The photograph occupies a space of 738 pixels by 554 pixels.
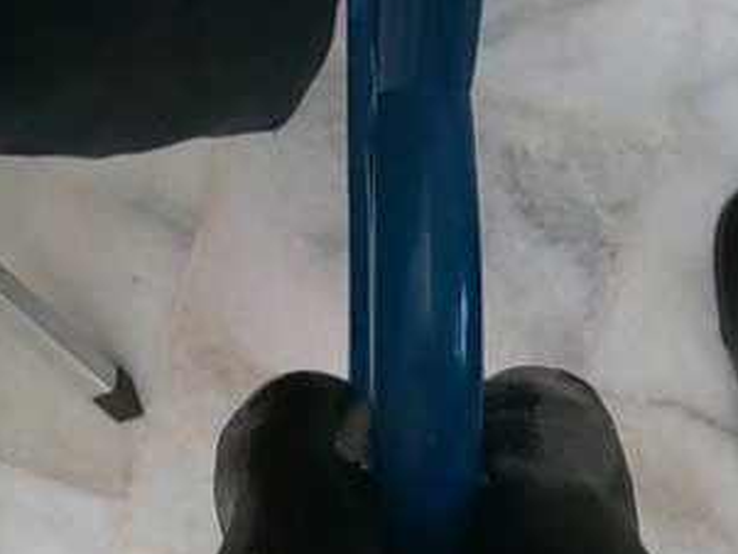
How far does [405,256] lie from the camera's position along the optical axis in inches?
3.18

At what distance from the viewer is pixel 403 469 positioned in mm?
75

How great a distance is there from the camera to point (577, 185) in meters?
0.606

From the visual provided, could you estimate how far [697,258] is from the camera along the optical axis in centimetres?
59.3

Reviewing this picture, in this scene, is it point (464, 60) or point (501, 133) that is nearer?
point (464, 60)

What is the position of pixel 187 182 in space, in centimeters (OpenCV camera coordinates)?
(-12.1, -6.1, 65.7)

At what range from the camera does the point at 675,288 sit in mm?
595

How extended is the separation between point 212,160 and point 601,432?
1.924 feet

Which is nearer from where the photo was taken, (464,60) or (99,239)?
(464,60)

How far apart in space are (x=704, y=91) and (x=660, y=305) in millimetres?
126

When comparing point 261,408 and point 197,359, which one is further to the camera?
point 197,359

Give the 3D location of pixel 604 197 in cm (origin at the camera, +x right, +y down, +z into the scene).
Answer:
(14.1, -4.6, 60.3)

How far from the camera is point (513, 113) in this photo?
24.13 inches

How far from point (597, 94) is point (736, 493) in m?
0.255

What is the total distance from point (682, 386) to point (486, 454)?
55.0cm

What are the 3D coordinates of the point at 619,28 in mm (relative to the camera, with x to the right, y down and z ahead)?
(146, -144, 601)

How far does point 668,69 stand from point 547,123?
0.243 ft

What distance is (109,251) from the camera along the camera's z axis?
670mm

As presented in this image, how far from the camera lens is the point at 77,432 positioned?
0.678 metres

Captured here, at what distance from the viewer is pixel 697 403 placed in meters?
0.593

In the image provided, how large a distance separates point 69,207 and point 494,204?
0.289 metres
